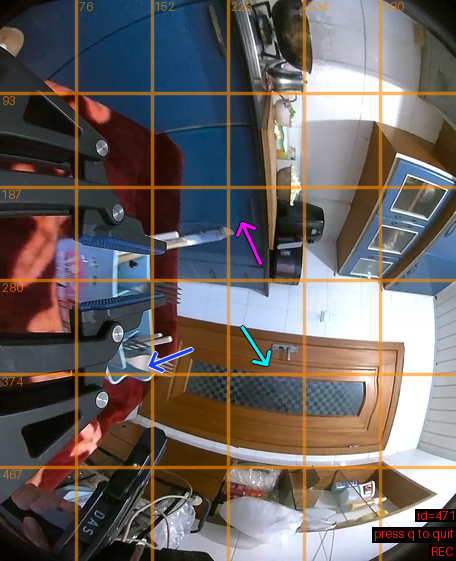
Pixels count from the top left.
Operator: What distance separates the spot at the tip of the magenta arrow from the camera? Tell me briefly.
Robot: Roughly 891 mm from the viewpoint.
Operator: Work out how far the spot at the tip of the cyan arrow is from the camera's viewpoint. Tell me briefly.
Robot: About 1356 mm from the camera.
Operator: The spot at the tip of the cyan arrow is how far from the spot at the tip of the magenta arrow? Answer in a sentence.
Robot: That's roughly 974 mm.
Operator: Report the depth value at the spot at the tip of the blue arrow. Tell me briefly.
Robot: Around 270 mm.
